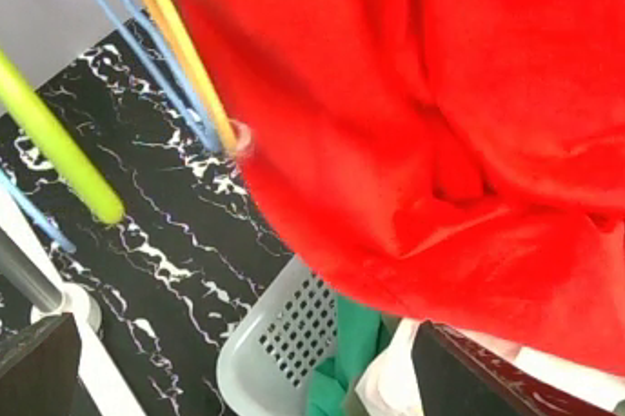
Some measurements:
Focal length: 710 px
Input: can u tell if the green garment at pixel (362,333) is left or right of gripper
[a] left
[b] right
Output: b
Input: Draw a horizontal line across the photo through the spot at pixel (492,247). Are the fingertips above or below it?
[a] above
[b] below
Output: b
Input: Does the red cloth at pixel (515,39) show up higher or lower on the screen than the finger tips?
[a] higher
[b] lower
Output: a
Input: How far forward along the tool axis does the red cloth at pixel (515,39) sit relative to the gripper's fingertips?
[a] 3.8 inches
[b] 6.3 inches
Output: b
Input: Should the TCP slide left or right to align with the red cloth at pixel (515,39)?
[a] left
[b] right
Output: b
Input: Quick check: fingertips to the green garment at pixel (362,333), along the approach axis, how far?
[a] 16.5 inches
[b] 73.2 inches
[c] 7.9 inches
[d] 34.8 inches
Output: c
